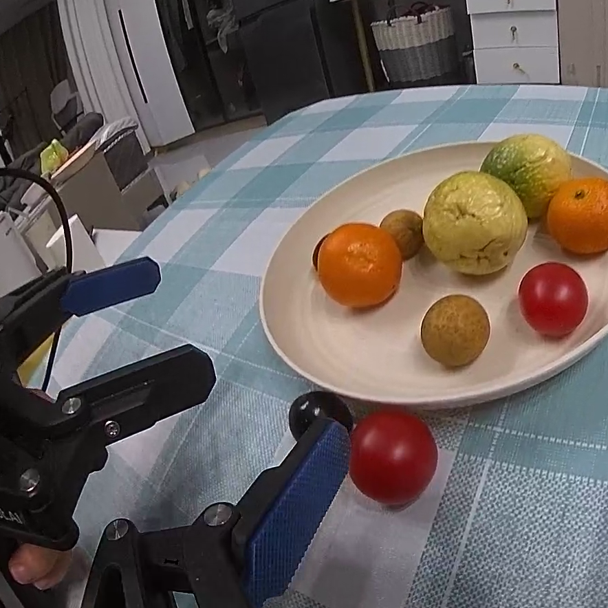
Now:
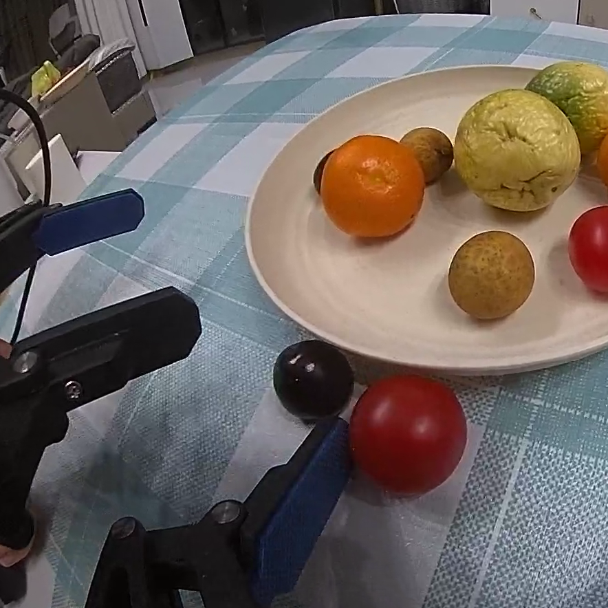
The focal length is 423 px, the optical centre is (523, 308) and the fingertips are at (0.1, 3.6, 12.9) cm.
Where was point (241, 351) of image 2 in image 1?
[262, 405]
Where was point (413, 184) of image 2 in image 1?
[391, 261]
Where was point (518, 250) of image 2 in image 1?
[472, 308]
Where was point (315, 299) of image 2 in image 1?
[319, 359]
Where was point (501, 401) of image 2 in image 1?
[469, 430]
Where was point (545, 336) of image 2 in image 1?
[502, 375]
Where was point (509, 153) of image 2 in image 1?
[462, 228]
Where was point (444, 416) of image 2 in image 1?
[420, 442]
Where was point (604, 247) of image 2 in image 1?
[545, 298]
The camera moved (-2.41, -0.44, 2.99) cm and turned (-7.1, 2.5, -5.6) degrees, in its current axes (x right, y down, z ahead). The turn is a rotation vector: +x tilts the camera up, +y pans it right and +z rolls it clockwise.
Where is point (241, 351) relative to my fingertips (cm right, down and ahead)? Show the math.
In image 1: (262, 405)
Lens distortion: too large to triangulate
Estimated depth ≈ 13.5 cm
Right of the camera ≈ -10.8 cm
Down from the camera ≈ 1.6 cm
Offset = (right, down, depth) - fingertips = (-10.8, 1.6, 13.5) - (0.1, 3.6, 12.9) = (-10.9, -2.0, 0.6) cm
Between the fingers? no
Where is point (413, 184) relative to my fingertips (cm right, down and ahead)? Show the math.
In image 1: (391, 261)
Lens distortion: small
Without the rotation = (391, 261) rotated by (7.1, -2.5, 5.6) degrees = (375, 192)
Shift in x = 375 - 413 = -38 px
Pixels from centre = 375 - 523 = -148 px
Depth = (focal length × move right - pixels from centre × move ahead) / shift = (423 × (-2.41) - (-148) × 2.99) / (-38) = (-1019.43 - (-442.52)) / (-38) = -576.91 / (-38) = 15.2 cm
Right of the camera ≈ -4.2 cm
Down from the camera ≈ -4.7 cm
Offset = (right, down, depth) - fingertips = (-4.2, -4.7, 15.2) - (0.1, 3.6, 12.9) = (-4.3, -8.3, 2.3) cm
Between the fingers? no
